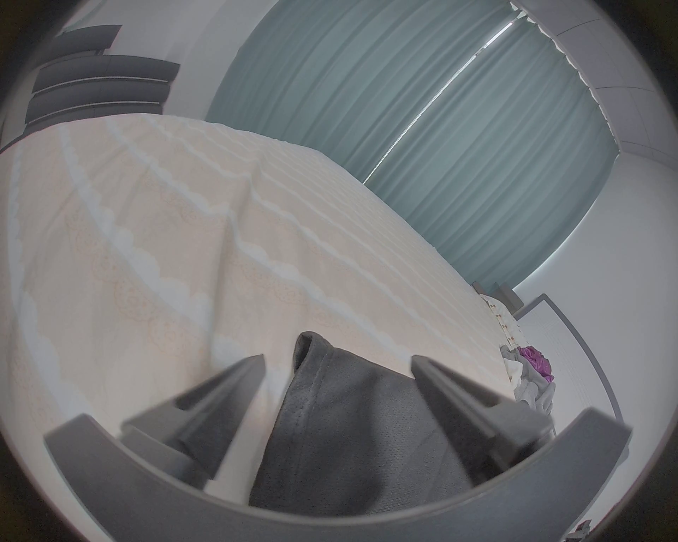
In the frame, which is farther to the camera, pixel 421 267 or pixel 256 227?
pixel 421 267

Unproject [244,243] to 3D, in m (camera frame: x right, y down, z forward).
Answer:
(-0.074, -0.022, 0.133)

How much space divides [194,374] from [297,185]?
1.031ft

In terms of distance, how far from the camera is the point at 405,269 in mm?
345

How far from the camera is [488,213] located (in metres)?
1.11

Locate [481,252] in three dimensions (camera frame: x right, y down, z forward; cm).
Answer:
(118.9, -15.4, 127.3)

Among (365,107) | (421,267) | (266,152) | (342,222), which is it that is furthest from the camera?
(365,107)

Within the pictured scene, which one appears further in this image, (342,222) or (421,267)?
(421,267)

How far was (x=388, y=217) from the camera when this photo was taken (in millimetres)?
690

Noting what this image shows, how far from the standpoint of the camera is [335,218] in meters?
0.29

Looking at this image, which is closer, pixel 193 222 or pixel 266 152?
pixel 193 222

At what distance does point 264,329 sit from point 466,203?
4.985 ft

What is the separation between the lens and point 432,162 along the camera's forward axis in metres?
1.06

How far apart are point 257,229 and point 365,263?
0.468ft

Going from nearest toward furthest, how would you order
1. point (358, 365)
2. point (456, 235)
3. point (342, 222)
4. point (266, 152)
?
point (358, 365), point (342, 222), point (266, 152), point (456, 235)

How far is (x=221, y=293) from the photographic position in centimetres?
9.6

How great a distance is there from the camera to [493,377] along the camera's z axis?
11.00 inches

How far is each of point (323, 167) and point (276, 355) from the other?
0.69 m

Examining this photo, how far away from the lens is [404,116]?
3.153 ft

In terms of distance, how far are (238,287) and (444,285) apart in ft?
1.76

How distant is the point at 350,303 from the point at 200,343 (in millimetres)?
123

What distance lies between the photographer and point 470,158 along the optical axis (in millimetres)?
974

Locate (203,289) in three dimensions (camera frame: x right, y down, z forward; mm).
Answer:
(-77, 11, 90)
